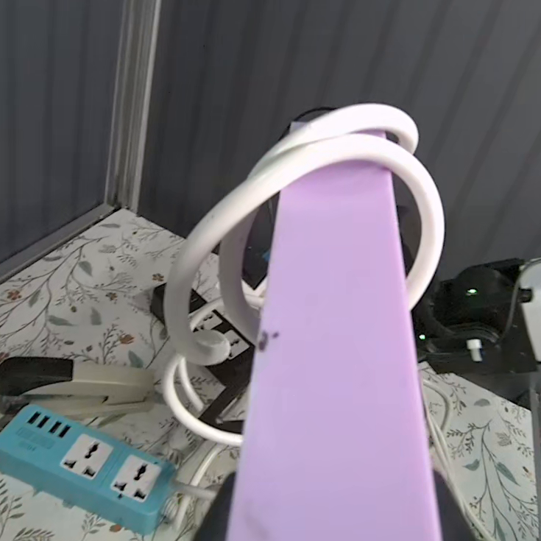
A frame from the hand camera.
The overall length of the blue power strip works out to 6 inches.
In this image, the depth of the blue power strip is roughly 17 inches.
